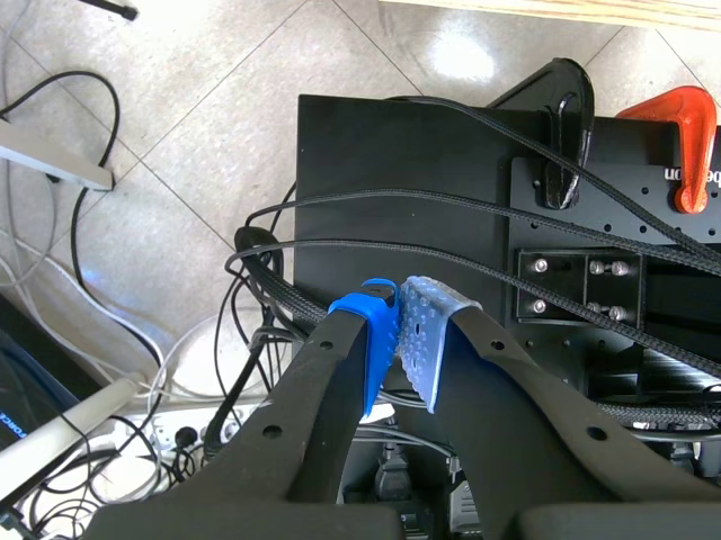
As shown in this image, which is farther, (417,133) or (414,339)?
(417,133)

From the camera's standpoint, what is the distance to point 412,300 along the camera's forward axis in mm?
114

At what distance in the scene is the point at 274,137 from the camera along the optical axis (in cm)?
82.7

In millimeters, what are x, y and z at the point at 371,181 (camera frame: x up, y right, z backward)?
(72, 6, -328)

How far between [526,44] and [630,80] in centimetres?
23.1

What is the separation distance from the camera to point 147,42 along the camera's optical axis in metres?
0.79

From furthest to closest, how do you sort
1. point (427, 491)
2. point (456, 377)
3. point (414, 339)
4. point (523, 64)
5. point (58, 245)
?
point (523, 64) → point (58, 245) → point (427, 491) → point (414, 339) → point (456, 377)

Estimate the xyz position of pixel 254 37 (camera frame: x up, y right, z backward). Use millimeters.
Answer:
(449, -203, -813)

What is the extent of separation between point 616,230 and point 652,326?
0.259ft

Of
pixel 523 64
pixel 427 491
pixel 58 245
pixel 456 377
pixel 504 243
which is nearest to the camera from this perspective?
pixel 456 377

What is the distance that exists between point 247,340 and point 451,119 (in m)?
0.59

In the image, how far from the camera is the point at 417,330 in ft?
0.37

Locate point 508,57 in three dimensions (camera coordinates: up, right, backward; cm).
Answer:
(43.9, 28.7, -86.9)

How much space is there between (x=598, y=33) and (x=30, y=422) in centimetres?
123.7

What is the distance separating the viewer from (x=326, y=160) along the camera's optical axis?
32.4 cm

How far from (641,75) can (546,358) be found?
851 mm

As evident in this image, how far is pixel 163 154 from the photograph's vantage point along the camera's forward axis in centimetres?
80.8

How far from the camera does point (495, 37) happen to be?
2.833 feet

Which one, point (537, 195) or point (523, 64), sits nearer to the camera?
point (537, 195)

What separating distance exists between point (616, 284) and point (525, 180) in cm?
10.1

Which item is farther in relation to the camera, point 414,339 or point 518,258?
point 518,258

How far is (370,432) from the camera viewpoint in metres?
0.31

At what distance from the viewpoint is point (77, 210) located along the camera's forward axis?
79.4cm
